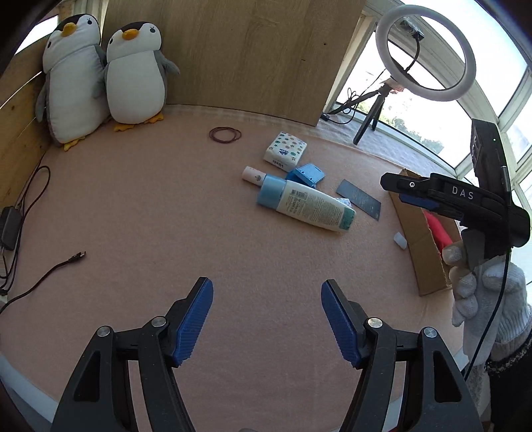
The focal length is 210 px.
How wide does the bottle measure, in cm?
4.7 centimeters.
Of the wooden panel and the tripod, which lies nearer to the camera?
The wooden panel.
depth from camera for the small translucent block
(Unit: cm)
32.2 centimeters.
